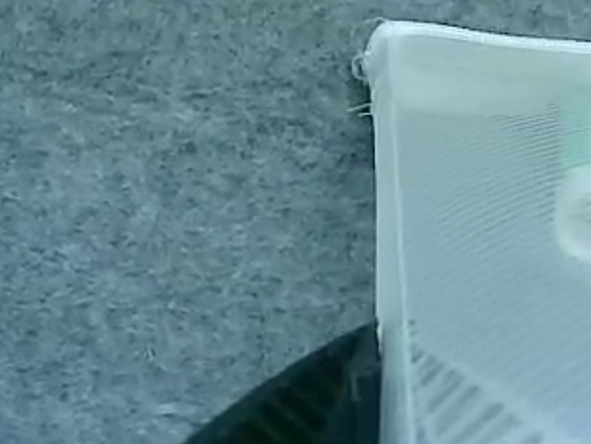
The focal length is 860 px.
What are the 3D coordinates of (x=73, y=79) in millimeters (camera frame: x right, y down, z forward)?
(-68, -44, 279)

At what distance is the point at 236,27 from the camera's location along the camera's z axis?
0.887 ft

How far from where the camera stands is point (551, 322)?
24.5 centimetres

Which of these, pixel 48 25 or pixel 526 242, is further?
pixel 48 25

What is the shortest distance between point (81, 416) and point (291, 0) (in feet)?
0.481

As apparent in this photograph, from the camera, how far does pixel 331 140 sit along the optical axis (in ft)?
0.881

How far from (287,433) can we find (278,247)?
0.529ft

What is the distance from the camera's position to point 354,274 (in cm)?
27.0

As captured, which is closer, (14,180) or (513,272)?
(513,272)

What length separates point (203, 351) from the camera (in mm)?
279

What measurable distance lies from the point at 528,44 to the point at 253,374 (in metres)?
0.133

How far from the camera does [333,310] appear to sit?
272mm

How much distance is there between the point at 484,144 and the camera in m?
0.245

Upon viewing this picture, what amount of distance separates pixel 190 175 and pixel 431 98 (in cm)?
7.9

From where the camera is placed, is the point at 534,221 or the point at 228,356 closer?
the point at 534,221

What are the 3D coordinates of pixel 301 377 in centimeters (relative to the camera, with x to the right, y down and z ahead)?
(0.1, 2.3, 12.8)

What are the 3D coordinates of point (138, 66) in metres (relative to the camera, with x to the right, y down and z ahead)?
(-0.048, -0.048, 0.275)

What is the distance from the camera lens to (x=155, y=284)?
280 millimetres

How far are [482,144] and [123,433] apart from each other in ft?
0.479

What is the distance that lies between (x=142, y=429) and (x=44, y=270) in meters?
0.059

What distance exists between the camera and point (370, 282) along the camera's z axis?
0.884ft
